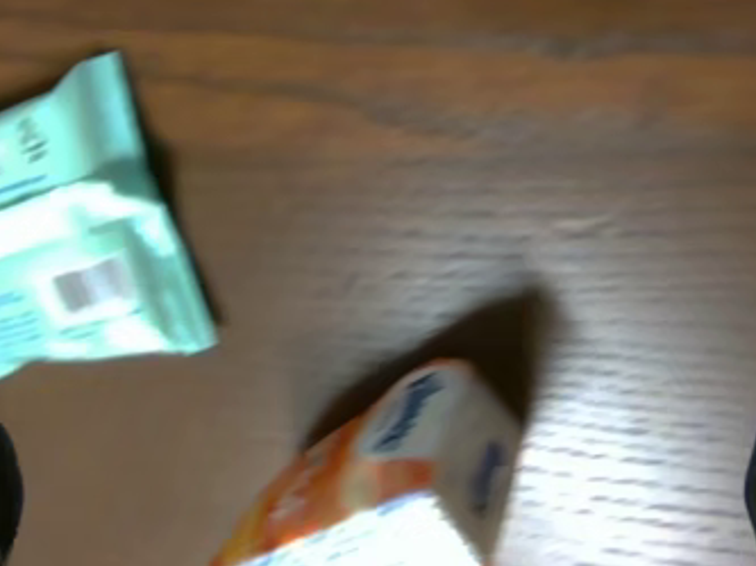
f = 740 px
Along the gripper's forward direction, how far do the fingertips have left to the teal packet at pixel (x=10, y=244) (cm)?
About 11.7 centimetres
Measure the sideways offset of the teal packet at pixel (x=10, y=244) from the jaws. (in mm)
105 millimetres to the left
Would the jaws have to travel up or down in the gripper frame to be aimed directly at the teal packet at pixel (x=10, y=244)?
Down
